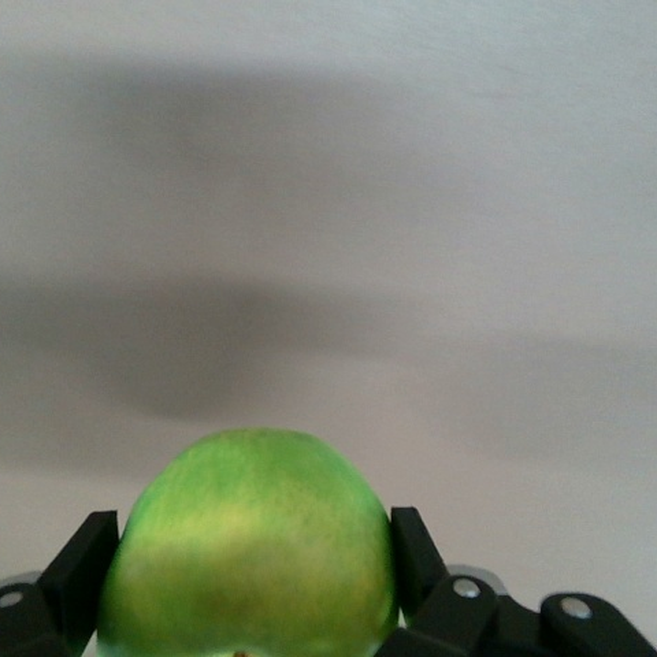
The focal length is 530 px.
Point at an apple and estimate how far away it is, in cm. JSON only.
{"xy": [253, 553], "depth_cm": 11.6}
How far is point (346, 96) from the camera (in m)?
0.227
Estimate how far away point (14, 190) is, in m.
0.257
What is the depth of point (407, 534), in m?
0.133
